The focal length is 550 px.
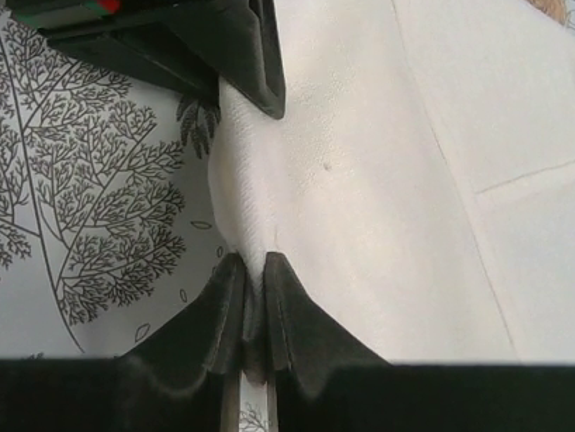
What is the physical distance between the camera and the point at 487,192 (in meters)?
0.248

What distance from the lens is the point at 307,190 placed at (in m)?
0.201

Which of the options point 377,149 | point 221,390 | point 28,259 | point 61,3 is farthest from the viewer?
point 377,149

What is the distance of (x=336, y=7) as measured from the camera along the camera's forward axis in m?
0.219

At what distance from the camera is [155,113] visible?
0.637 ft

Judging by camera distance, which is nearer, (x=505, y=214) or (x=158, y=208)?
(x=158, y=208)

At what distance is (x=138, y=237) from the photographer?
186 millimetres

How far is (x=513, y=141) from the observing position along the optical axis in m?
0.257

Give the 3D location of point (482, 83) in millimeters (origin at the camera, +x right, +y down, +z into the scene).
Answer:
(89, -61, 255)

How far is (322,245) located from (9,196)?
106 mm

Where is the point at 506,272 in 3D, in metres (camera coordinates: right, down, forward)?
(0.096, 0.025, 0.249)

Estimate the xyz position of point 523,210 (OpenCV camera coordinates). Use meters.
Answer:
(0.107, -0.003, 0.256)

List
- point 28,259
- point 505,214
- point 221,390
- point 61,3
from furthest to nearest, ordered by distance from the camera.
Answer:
point 505,214 → point 28,259 → point 61,3 → point 221,390

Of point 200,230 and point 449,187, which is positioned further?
point 449,187

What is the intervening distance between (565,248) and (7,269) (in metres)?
0.239

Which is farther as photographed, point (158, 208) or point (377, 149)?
point (377, 149)

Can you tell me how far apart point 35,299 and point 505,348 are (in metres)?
0.189

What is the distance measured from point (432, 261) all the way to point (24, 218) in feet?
0.507

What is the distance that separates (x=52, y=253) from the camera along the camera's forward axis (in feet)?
0.572

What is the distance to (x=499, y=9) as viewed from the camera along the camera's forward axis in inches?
10.41

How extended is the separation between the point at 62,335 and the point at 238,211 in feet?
0.239

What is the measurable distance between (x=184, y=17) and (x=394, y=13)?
0.136 metres

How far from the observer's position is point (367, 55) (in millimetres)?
226
